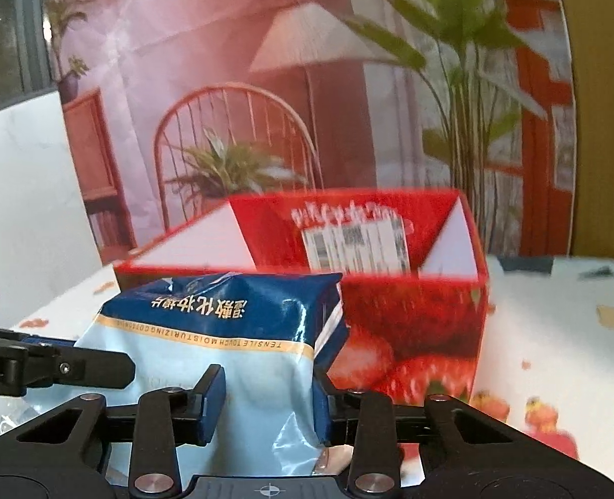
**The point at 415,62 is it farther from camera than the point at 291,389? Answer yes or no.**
yes

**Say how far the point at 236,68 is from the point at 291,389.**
~73.9 cm

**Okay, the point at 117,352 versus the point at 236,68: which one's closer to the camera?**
the point at 117,352

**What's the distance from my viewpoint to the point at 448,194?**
~41.2 cm

